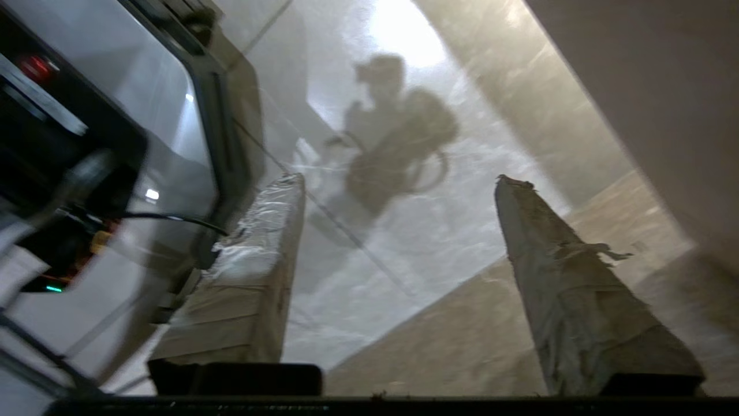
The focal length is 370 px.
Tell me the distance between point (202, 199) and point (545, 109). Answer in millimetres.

529

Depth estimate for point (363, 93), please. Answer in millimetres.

608

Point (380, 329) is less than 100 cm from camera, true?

yes

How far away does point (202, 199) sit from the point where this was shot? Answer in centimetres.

44.4

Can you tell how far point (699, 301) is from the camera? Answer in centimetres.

40.1

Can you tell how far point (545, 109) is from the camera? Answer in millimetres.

591

